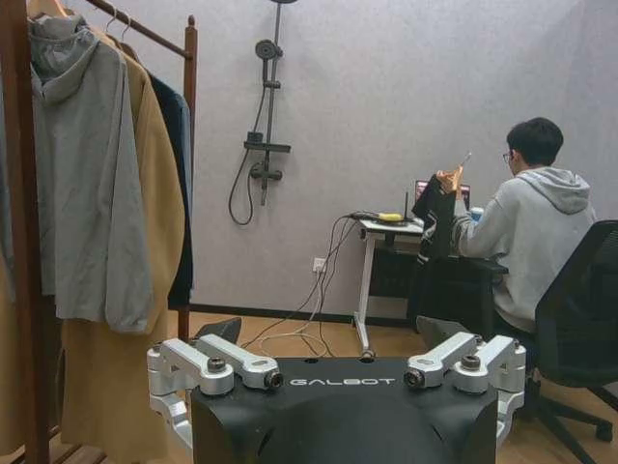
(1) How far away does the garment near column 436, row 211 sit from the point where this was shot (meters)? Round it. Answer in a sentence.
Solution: The camera depth at the garment near column 436, row 211 is 1.5 m.
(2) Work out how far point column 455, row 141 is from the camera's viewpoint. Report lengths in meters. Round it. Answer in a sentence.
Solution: The distance between the lens and point column 455, row 141 is 2.3 m.
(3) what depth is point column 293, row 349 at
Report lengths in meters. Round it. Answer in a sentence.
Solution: In this image, the depth of point column 293, row 349 is roughly 2.0 m.
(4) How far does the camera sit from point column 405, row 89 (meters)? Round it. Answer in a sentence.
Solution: The distance between the lens and point column 405, row 89 is 2.2 m.
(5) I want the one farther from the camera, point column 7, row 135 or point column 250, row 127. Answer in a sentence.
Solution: Ranking point column 7, row 135 and point column 250, row 127 by depth, the farther comes out as point column 250, row 127.
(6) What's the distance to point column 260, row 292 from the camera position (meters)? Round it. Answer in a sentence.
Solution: Measured from the camera, point column 260, row 292 is 2.4 m away.
